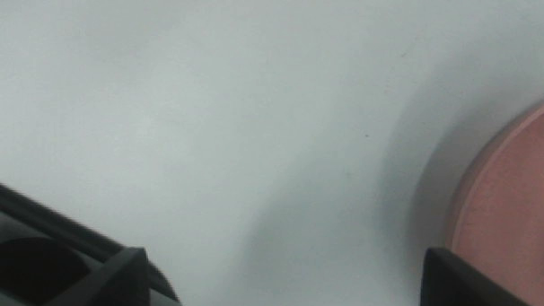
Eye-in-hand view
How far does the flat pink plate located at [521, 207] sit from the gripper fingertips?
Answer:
18.0cm
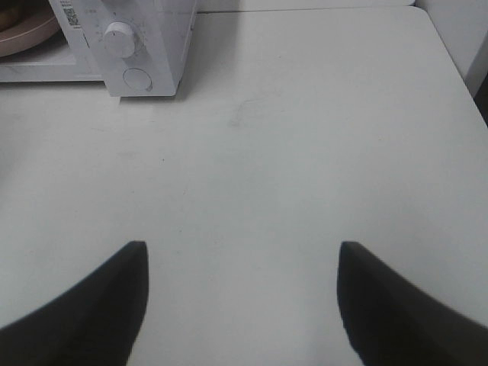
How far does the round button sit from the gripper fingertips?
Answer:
42.9cm
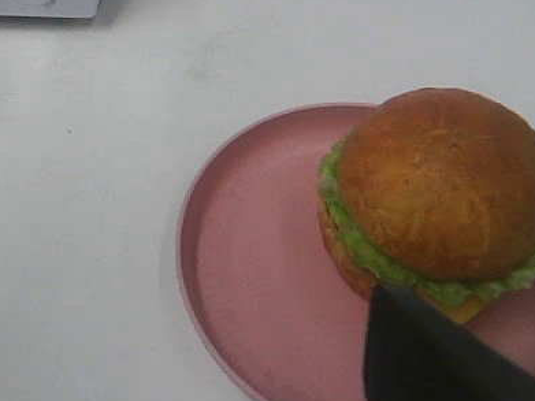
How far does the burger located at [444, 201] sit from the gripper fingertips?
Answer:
22.4cm
